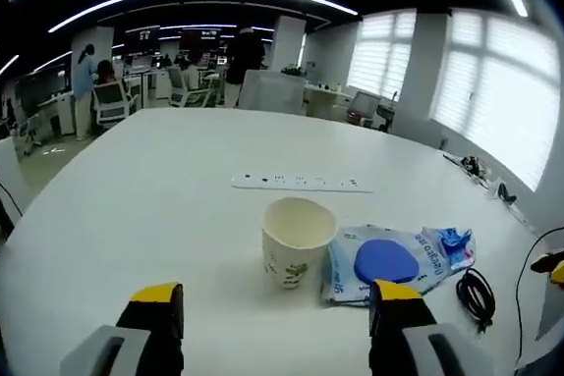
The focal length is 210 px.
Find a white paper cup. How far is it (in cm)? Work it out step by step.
Position in the image: (300, 228)
Edges: (272, 275), (312, 201)
Apparent size = sqrt((312 - 272)^2 + (275 - 201)^2) = 84 px
Real size ≈ 8.4 cm
Depth = focal length * real size / apparent size = 210 * 8.4 / 84 = 21.0 cm
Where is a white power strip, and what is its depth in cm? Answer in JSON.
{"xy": [241, 181], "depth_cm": 36.9}
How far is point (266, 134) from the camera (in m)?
0.605
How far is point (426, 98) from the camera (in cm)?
199.0
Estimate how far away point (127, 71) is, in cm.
216.6
